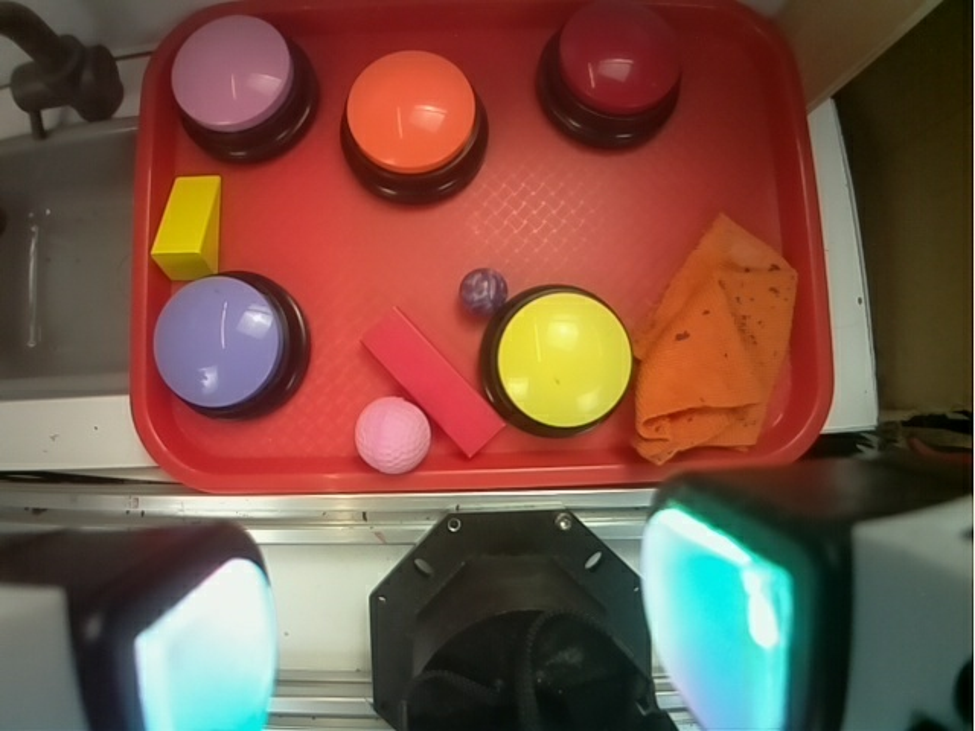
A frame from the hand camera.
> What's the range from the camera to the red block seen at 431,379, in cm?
28.1
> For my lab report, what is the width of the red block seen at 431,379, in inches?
1.1
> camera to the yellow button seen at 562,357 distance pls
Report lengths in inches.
10.2
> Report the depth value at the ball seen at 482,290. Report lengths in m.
0.278
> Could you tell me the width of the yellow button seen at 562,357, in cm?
8.0
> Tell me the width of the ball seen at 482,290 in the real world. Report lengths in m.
0.028
